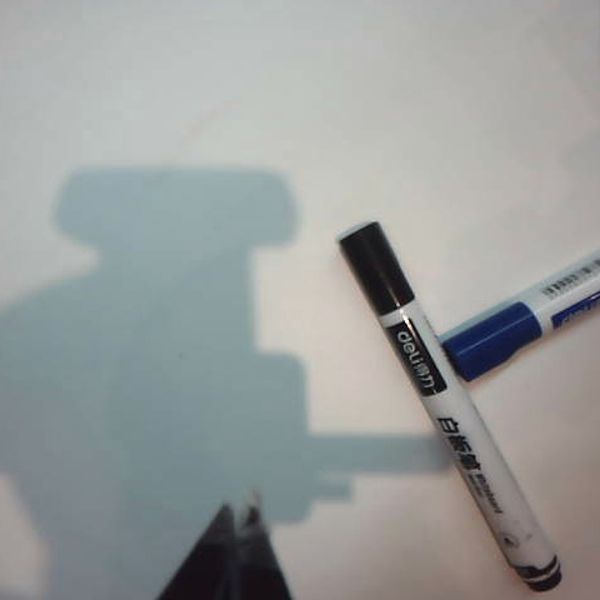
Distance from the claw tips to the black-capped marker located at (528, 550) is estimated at 0.146 metres.
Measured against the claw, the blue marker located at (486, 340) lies right.
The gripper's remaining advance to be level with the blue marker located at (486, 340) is 0.101 metres.
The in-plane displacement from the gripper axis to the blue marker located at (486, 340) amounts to 0.075 metres right and 0.027 metres down.
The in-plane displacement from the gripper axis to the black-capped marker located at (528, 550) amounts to 0.090 metres right and 0.092 metres down.
